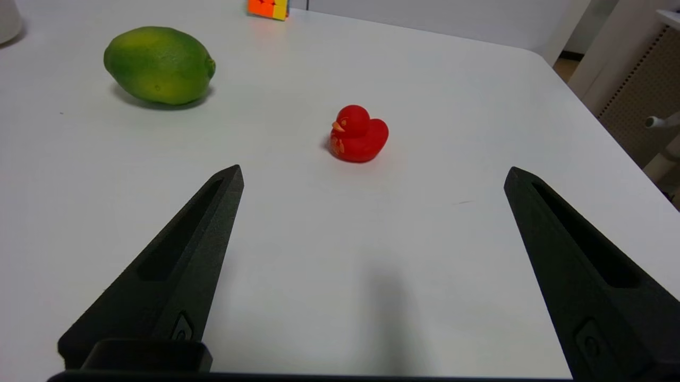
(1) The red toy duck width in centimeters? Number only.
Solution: 4.3
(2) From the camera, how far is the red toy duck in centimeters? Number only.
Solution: 27.6
